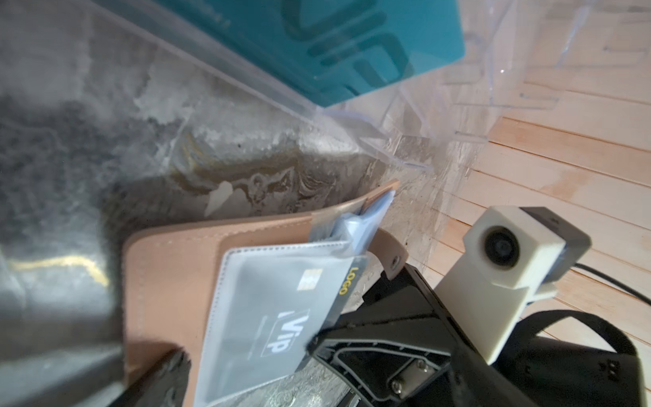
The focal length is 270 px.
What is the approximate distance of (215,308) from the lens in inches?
3.75

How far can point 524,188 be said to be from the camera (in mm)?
595

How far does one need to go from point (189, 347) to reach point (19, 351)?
0.144ft

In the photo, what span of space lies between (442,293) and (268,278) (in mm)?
114

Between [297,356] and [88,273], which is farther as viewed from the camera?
[297,356]

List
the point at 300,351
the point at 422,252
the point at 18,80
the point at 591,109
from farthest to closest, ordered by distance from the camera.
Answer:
1. the point at 591,109
2. the point at 422,252
3. the point at 300,351
4. the point at 18,80

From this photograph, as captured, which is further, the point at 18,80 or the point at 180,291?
the point at 180,291

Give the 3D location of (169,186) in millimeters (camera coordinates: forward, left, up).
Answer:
(74, 44, 4)

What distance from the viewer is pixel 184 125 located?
71 mm

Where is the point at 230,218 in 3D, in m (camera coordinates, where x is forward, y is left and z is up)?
(0.096, 0.035, -0.005)

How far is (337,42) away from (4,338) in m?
0.099

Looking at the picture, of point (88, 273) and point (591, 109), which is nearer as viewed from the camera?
point (88, 273)

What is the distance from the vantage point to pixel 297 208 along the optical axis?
0.126 meters

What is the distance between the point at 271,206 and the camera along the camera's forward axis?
0.111m

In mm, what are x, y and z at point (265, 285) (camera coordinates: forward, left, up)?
(107, 25, -32)

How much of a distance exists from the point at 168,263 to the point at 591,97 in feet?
2.460

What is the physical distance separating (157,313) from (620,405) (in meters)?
0.209

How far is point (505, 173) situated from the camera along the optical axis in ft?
2.003

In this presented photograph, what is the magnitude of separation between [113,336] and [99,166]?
50mm

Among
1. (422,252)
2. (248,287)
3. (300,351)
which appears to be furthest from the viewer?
(422,252)

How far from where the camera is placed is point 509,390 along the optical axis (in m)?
0.071

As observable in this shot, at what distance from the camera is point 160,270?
0.074 meters

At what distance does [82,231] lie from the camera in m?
0.061
